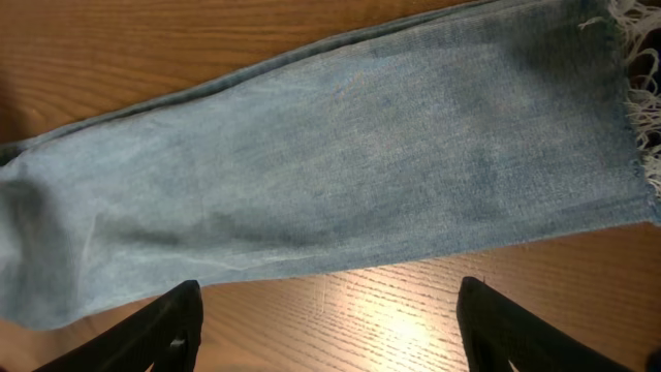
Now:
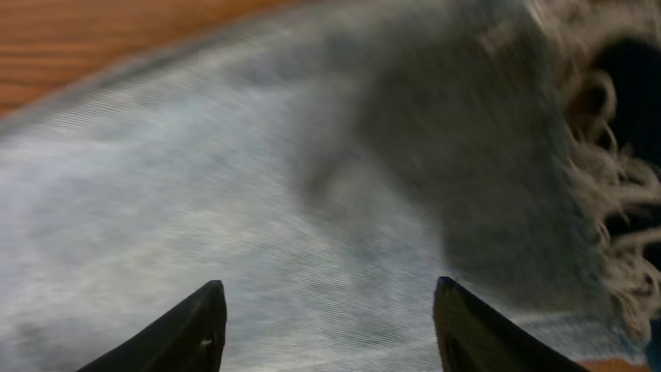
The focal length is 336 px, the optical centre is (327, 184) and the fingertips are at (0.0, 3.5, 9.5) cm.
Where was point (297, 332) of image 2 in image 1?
[430, 210]
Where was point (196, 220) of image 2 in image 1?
[363, 139]
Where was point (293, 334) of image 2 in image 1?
[427, 211]
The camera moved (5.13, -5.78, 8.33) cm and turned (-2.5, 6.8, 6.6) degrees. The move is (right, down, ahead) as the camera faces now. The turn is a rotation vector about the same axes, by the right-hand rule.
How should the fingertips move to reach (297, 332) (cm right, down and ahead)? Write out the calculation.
Same point in image 1: (430, 210)
Lens distortion: small
Without the rotation = (430, 210) rotated by (2.5, -6.8, -6.6) degrees = (389, 185)
Parallax in y = 185 - 332 = -147 px
Pixels from centre = 185 - 184 = 1 px
Depth = (focal length * move down - pixels from centre * move ahead) / parallax = (336 * (-5.78) - 1 * 8.33) / (-147) = (-1942.08 - 8.33) / (-147) = -1950.41 / (-147) = 13.3 cm
Right of the camera = (x - centre x) * depth / focal length = (297 - 327) * 13.3 / 336 = -1.2 cm
Down from the camera = (y - centre y) * depth / focal length = (332 - 184) * 13.3 / 336 = 5.9 cm
From the fingertips = (right, down, depth) - fingertips = (-1.2, 5.9, 13.3) - (0.0, 3.5, 9.5) = (-1.2, 2.4, 3.8) cm
If I closed now, would that point be between the fingertips? no
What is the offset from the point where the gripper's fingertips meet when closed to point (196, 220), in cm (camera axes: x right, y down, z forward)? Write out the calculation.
Same point in image 1: (363, 139)
Lens distortion: small
Without the rotation = (363, 139) rotated by (2.5, -6.8, -6.6) degrees = (317, 123)
Parallax in x = 317 - 196 = 121 px
Pixels from centre = 317 - 327 = -10 px
Depth = (focal length * move right - pixels from centre * move ahead) / parallax = (336 * 5.13 - (-10) * 8.33) / 121 = (1723.68 - (-83.3)) / 121 = 1806.98 / 121 = 14.9 cm
Right of the camera = (x - centre x) * depth / focal length = (196 - 327) * 14.9 / 336 = -5.8 cm
Down from the camera = (y - centre y) * depth / focal length = (220 - 184) * 14.9 / 336 = 1.6 cm
From the fingertips = (right, down, depth) - fingertips = (-5.8, 1.6, 14.9) - (0.0, 3.5, 9.5) = (-5.8, -1.9, 5.4) cm
If I closed now, would that point be between the fingertips? no
